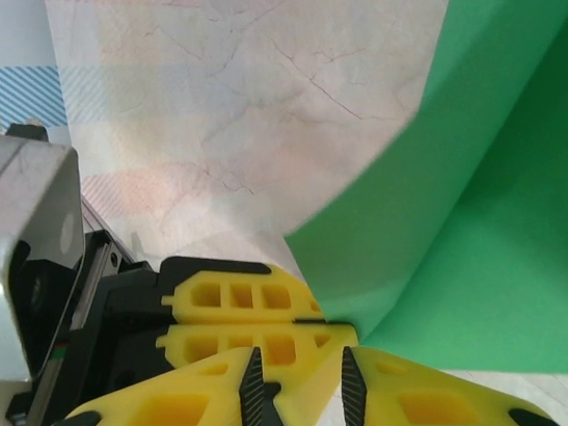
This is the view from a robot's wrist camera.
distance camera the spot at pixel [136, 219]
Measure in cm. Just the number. 41.5
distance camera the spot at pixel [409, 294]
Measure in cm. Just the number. 14.5
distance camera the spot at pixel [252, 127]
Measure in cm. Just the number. 20.7
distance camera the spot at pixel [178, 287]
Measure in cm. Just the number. 13.9
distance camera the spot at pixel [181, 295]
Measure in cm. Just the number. 13.6
